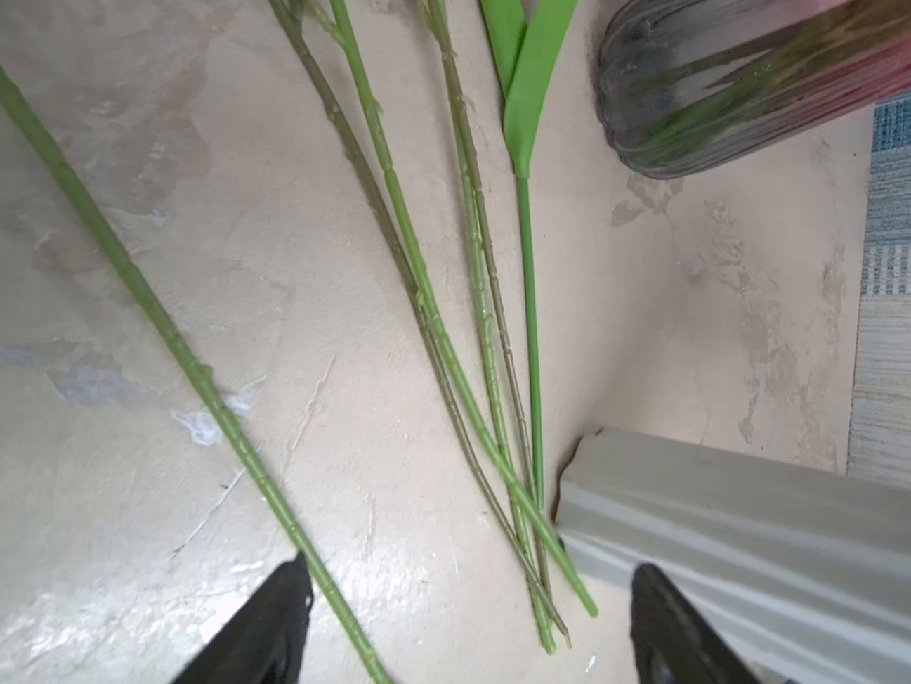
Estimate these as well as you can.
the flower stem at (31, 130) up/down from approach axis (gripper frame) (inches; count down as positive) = -3
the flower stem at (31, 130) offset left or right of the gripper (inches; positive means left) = +5
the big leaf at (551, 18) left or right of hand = right
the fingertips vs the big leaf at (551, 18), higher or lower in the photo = lower
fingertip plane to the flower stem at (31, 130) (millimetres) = 77
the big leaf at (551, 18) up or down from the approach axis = up
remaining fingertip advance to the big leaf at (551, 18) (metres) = 0.20
